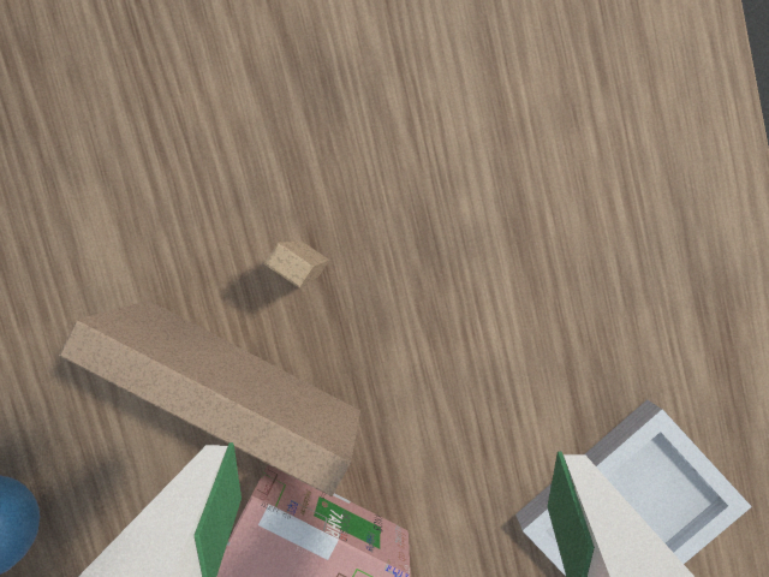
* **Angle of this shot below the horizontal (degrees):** 85 degrees
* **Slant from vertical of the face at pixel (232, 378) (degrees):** 0 degrees
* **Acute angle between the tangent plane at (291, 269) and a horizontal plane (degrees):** 0 degrees
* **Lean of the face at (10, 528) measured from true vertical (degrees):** 26 degrees
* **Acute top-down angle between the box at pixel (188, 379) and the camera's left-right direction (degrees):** 28 degrees
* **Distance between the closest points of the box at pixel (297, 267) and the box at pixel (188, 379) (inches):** 2 inches
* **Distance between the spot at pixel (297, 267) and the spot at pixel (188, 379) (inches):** 2 inches
